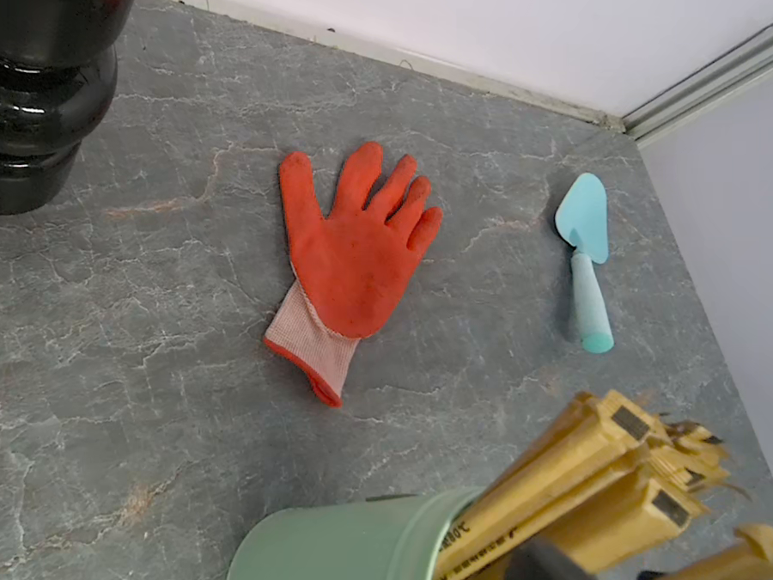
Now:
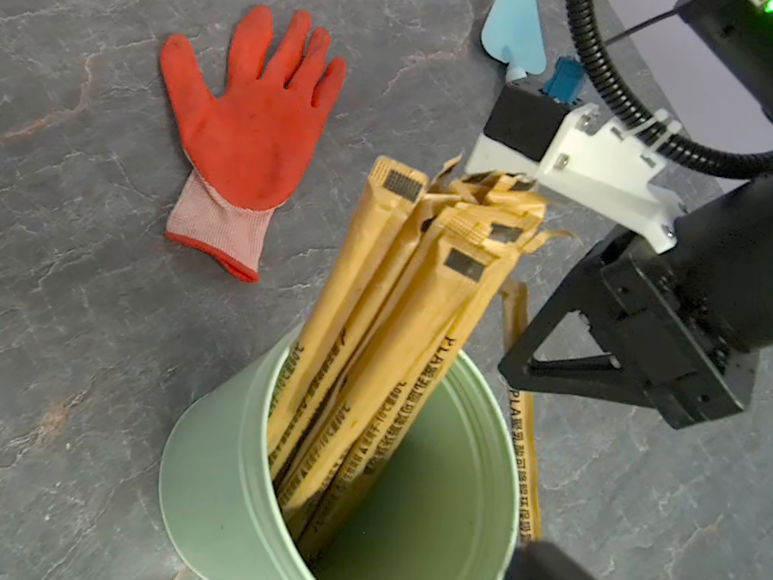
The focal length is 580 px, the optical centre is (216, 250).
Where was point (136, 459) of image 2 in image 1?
[205, 563]
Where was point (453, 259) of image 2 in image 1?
[660, 499]
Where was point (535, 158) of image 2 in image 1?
moved
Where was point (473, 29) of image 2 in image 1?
[548, 207]
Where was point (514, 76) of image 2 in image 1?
[581, 261]
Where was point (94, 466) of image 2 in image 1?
[167, 561]
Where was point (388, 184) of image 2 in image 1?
[617, 417]
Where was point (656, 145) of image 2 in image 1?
moved
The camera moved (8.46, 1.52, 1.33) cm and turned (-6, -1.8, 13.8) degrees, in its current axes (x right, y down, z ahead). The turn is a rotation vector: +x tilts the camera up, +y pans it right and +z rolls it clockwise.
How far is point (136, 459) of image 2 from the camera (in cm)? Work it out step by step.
In image 1: (205, 563)
Lens distortion: small, but non-square pixels can throw off triangulation
Depth ~ 32.4 cm
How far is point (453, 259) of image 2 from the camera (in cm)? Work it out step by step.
In image 1: (660, 499)
Lens distortion: small, but non-square pixels can throw off triangulation
Depth ~ 16.1 cm
